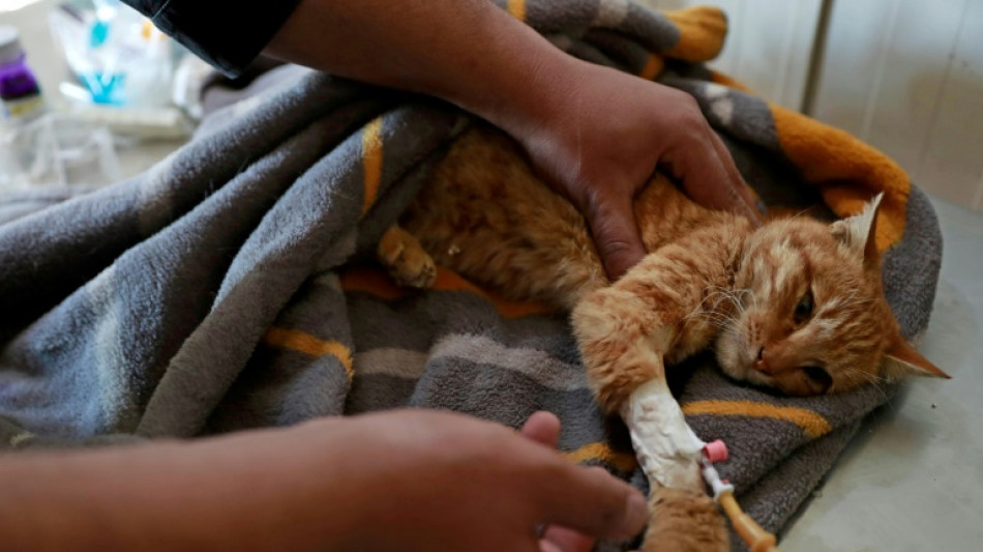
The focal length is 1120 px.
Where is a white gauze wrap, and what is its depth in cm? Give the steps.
Location: (662, 437)
Opposite edges: (639, 387), (688, 489)
Size in pixels = √((688 - 639)² + (489 - 387)²) = 113 px
Physical size ≈ 4.8 cm
Depth = focal length · physical size / size in pixels = 1120 · 4.8 / 113 = 47.6 cm
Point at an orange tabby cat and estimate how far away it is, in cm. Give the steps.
Location: (664, 300)
Opposite edges: (408, 213), (942, 375)
Size in pixels = √((942 - 408)² + (375 - 213)²) = 558 px
Physical size ≈ 27.0 cm
Depth = focal length · physical size / size in pixels = 1120 · 27.0 / 558 = 54.2 cm
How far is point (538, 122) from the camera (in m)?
0.56
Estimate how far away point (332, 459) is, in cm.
33.1
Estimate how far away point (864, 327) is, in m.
0.53
